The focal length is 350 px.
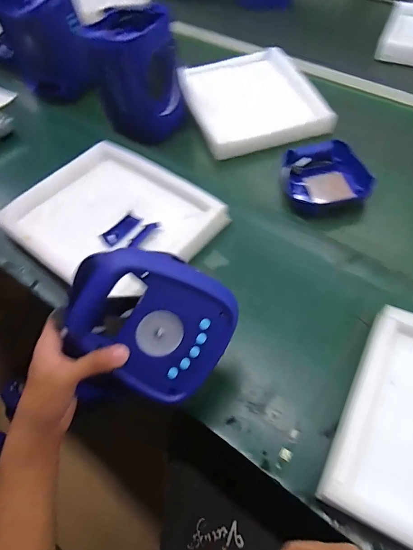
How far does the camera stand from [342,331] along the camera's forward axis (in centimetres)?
54.4

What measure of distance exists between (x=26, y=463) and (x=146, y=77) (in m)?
0.743

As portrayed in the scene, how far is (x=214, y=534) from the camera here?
1.642 feet

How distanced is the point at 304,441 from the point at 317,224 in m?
0.428

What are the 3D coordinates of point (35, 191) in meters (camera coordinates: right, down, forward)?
(-0.333, -0.160, 0.745)

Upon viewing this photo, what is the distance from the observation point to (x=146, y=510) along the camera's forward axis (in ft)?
2.703

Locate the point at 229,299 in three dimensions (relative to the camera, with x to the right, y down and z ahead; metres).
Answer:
(0.030, 0.032, 0.431)

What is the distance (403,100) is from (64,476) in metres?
1.188

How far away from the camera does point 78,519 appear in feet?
2.576

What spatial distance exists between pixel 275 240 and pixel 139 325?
0.368 metres

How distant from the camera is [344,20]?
1.504m

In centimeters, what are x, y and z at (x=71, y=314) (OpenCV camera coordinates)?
(-15.0, 4.7, 41.0)

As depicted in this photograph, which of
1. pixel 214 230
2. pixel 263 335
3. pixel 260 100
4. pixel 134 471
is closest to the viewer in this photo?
pixel 263 335

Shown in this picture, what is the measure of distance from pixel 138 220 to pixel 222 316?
35.2 centimetres

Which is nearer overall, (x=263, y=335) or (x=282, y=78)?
(x=263, y=335)

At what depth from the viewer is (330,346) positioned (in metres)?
0.527

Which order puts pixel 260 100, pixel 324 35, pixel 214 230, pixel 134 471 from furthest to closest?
pixel 324 35 → pixel 260 100 → pixel 134 471 → pixel 214 230

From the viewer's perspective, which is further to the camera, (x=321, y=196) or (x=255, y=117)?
(x=255, y=117)

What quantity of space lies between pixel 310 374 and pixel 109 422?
1.796ft

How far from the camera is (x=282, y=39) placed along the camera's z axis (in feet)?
5.308

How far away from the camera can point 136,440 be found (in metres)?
0.849

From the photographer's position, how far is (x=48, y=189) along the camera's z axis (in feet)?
2.487

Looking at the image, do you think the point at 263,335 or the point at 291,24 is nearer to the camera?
the point at 263,335
